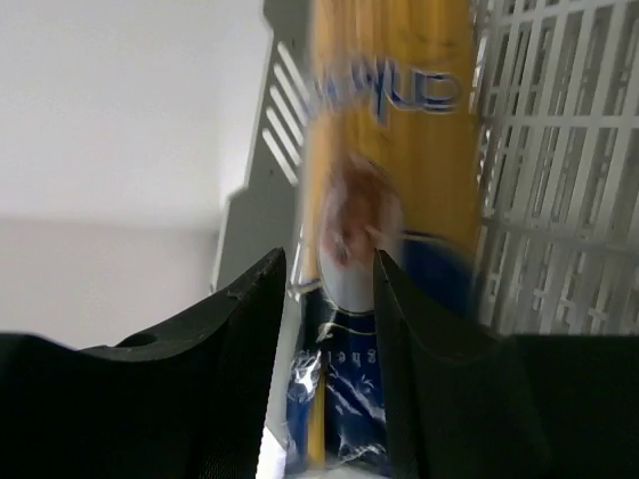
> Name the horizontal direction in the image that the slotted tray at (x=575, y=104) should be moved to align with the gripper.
Left
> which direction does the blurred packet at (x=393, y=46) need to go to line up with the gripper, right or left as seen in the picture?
Left
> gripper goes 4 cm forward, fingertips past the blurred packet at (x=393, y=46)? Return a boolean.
False
